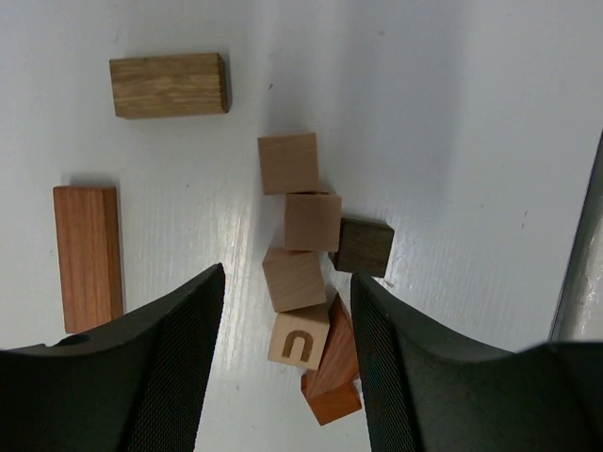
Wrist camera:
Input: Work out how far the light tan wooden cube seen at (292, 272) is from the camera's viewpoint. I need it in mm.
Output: About 198 millimetres.
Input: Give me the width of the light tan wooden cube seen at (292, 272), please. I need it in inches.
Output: About 1.2 inches.
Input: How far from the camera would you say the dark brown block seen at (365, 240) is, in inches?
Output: About 8.3 inches.
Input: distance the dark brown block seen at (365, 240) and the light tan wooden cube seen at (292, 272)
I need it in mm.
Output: About 46 millimetres.
